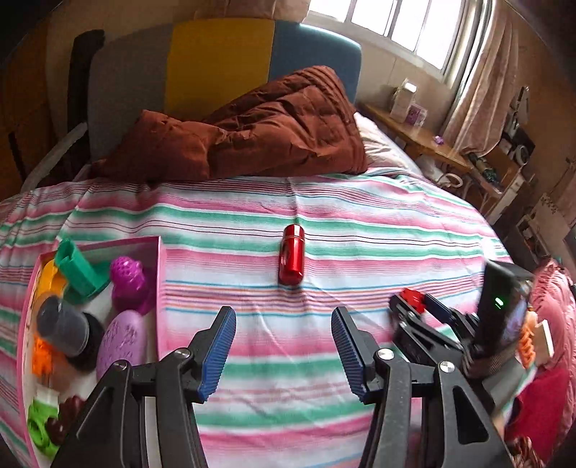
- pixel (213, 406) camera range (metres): 0.138
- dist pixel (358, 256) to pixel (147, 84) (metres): 0.886
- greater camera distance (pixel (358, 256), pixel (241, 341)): pixel (358, 256)
